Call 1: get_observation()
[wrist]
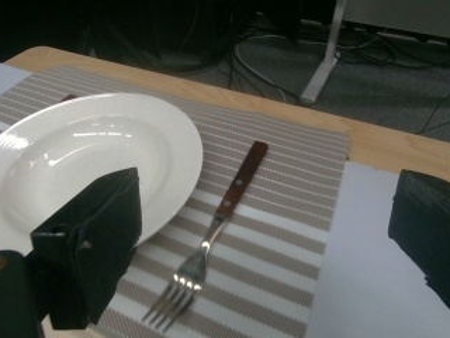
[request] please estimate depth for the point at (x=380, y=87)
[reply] 1471 millimeters.
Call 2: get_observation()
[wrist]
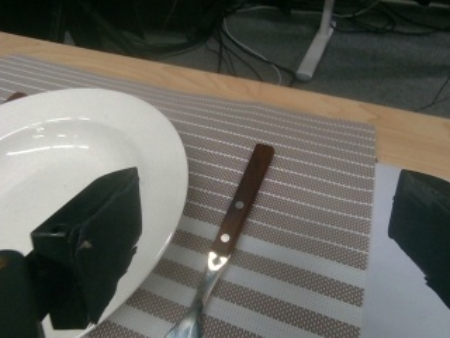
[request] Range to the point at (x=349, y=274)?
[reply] 190 millimeters.
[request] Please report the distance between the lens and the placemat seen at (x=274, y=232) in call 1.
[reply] 262 millimeters.
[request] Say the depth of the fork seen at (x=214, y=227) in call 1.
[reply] 267 millimeters.
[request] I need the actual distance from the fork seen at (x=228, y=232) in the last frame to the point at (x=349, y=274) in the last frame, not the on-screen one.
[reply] 81 millimeters.
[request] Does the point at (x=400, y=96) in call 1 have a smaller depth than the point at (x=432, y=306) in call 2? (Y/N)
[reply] N.
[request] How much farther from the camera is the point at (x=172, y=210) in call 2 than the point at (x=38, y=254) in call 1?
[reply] 127 millimeters.
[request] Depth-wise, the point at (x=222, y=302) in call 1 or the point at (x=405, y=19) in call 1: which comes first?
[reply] The point at (x=222, y=302) in call 1.
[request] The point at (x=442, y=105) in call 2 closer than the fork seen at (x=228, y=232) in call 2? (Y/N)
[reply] N.
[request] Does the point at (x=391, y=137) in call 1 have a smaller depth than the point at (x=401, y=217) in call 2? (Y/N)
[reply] N.
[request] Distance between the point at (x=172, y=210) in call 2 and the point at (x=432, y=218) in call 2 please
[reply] 142 millimeters.
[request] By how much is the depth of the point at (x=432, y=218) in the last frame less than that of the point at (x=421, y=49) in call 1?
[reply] 1618 millimeters.
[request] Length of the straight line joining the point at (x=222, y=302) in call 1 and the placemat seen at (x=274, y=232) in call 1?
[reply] 72 millimeters.
